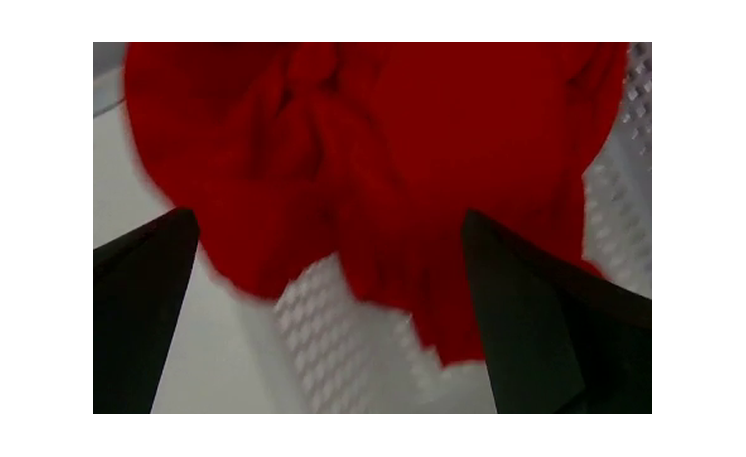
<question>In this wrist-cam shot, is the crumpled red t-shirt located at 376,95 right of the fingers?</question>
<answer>Yes</answer>
